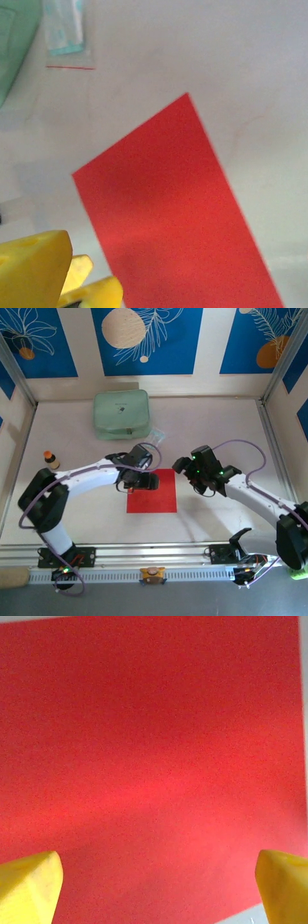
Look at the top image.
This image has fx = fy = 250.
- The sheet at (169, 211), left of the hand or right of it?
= left
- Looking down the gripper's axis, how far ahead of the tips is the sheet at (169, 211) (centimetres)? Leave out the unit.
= 10.5
